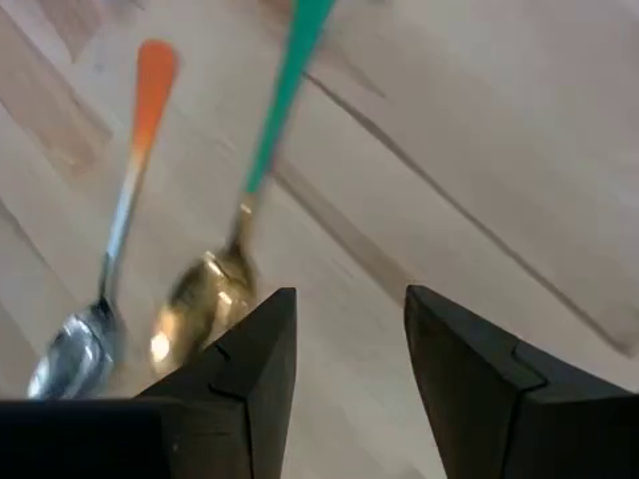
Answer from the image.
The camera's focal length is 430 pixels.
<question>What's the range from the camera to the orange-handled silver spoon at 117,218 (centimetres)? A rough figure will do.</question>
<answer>23 cm or so.</answer>
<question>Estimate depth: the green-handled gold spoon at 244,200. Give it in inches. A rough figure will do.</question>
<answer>8 in, roughly.</answer>
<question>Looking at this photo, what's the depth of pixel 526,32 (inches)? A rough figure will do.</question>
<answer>Depth: 6 in.</answer>
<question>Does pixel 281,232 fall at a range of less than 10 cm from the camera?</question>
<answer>No</answer>
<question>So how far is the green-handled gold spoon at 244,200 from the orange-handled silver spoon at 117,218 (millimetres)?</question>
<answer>About 79 mm.</answer>
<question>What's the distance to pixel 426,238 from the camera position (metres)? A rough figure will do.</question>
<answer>It's roughly 0.17 m from the lens.</answer>
